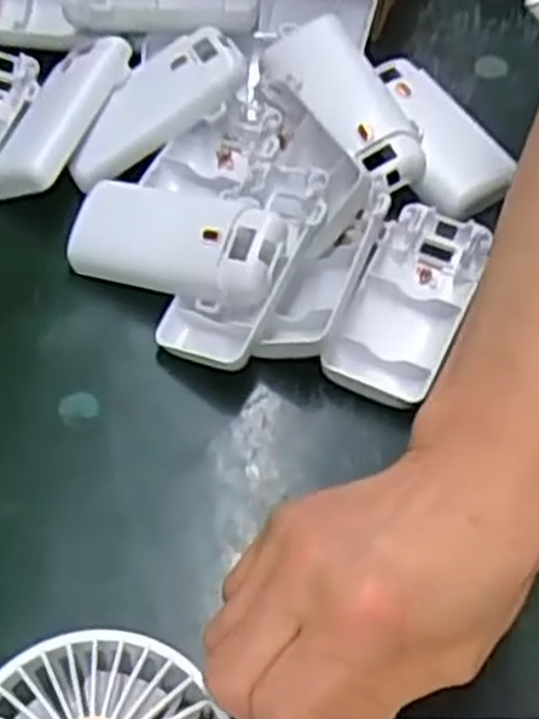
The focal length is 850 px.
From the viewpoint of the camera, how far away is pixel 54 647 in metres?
0.258

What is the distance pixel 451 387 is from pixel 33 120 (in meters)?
0.255

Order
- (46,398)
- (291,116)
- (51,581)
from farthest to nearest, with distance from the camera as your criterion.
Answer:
(291,116)
(46,398)
(51,581)

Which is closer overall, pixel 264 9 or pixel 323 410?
pixel 323 410

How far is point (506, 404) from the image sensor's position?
25.9 cm

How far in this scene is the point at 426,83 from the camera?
448 millimetres

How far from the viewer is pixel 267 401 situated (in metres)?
0.356

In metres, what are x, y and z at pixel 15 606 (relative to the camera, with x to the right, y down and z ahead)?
(-0.095, 0.092, 0.301)

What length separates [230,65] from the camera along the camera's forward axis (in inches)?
16.24

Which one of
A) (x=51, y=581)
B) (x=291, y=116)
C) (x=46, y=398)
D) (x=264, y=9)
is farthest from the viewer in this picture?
(x=264, y=9)

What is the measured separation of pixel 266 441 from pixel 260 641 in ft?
0.395

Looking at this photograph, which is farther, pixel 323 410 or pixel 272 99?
pixel 272 99

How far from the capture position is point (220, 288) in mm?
355

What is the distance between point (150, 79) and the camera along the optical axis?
0.418 m

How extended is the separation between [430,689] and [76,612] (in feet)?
0.436

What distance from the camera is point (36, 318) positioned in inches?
14.86

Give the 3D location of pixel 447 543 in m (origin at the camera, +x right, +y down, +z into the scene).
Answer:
(0.049, 0.051, 0.235)

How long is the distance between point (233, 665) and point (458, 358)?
0.123m

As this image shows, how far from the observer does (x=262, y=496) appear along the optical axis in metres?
0.334

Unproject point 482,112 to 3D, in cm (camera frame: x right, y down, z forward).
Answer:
(10.1, -11.6, 44.6)

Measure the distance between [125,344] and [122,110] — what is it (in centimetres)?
11.8

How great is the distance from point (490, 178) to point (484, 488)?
8.22 inches

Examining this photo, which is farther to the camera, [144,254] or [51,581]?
[144,254]
